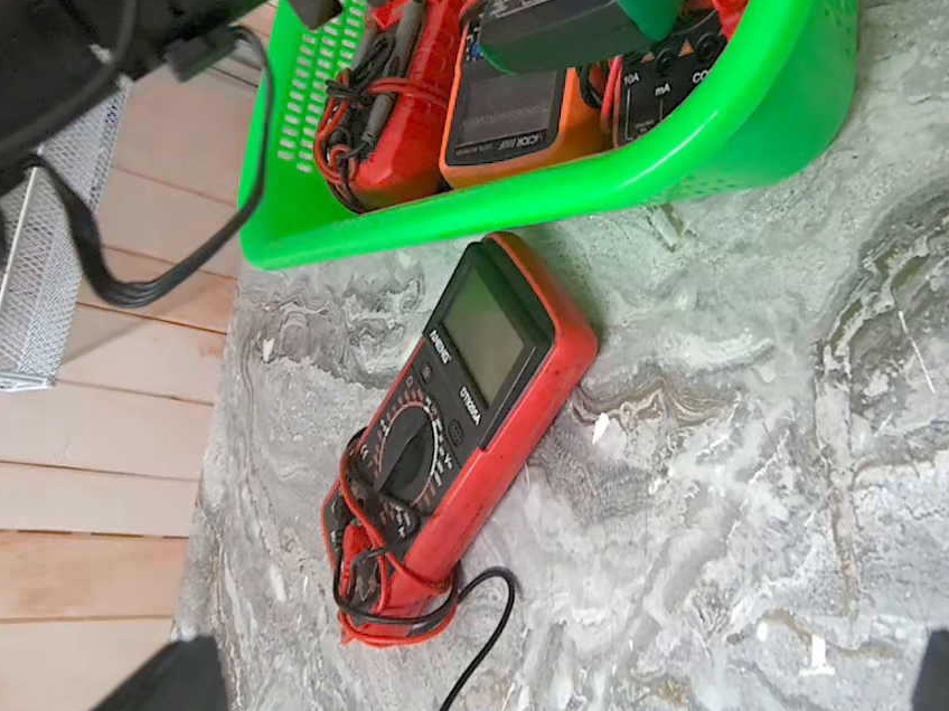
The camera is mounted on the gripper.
The camera sees the dark green multimeter at [608, 2] at a depth of 22.0 centimeters.
The camera sees the red multimeter at [503, 352] at a depth of 34.0 centimeters.
The real-world distance between the dark green multimeter at [608, 2] and the red multimeter at [503, 352] is approximately 16.8 centimeters.
